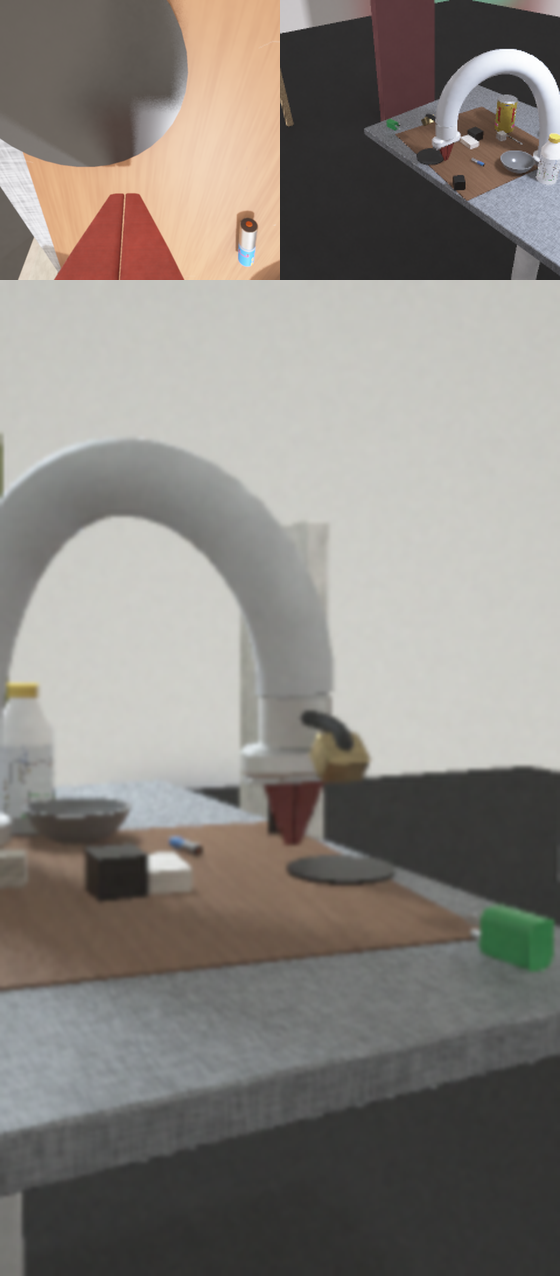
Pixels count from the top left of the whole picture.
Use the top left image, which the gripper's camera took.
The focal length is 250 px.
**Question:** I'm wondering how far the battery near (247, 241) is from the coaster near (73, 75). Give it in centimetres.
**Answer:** Looks like 13.9 centimetres.

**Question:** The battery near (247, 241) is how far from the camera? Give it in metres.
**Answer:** The depth is 0.150 metres.

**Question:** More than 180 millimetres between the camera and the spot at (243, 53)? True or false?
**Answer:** False.

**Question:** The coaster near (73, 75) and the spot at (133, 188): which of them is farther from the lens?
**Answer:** I'd go with the spot at (133, 188).

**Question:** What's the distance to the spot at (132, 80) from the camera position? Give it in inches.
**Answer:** Maybe 3.6 inches.

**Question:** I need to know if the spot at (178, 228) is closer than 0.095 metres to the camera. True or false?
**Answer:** False.

